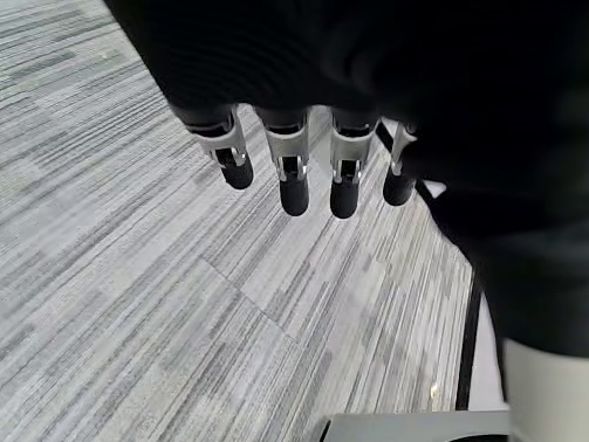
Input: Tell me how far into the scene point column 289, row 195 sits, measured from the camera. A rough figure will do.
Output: It's roughly 8 inches from the lens.
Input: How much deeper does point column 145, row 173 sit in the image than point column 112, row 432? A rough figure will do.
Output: Depth difference is 6 inches.
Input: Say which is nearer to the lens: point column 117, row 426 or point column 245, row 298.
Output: Point column 117, row 426 is nearer the lens.
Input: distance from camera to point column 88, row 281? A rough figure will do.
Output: Estimated at 21 inches.
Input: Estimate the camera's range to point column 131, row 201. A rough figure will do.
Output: Looks like 24 inches.
